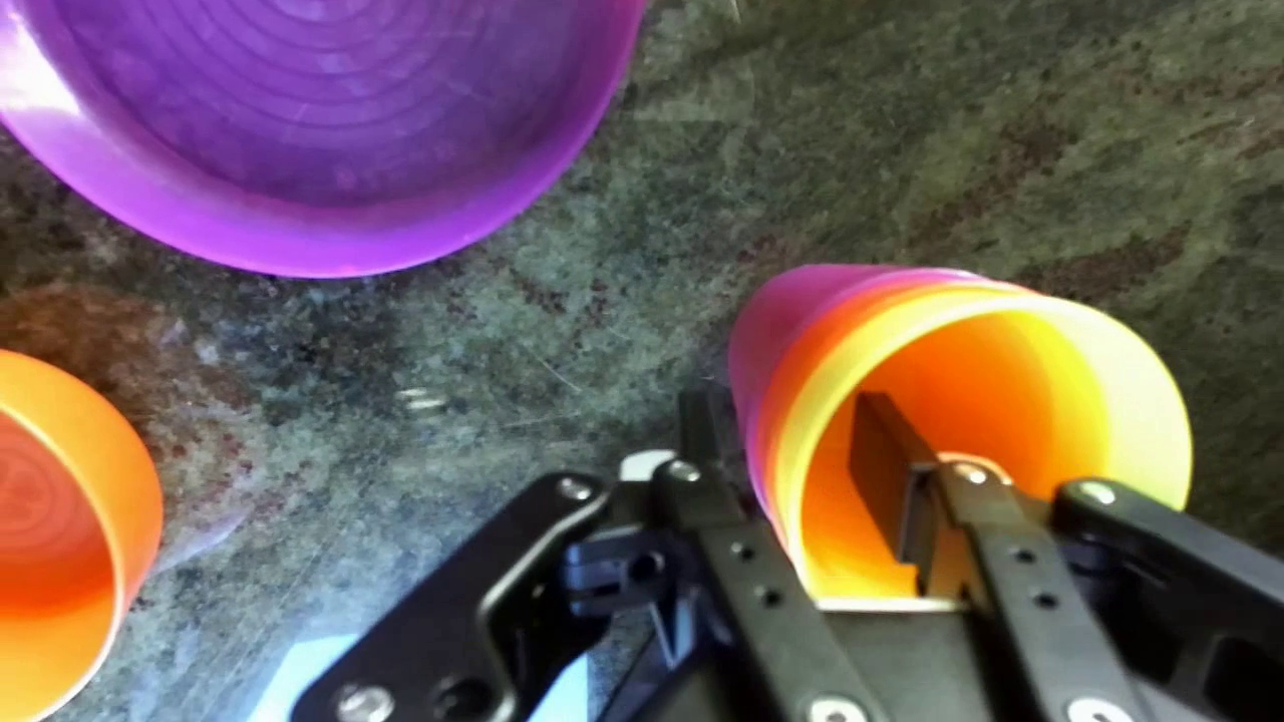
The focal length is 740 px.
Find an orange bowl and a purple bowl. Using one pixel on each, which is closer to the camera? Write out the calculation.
Orange bowl: at (77, 472), depth ≈ 19.4 cm
Purple bowl: at (314, 136), depth ≈ 21.8 cm
Comparison: 19.4 < 21.8
Answer: orange bowl
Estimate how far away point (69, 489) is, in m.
0.242
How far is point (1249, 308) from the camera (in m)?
0.261
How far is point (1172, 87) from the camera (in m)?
0.237
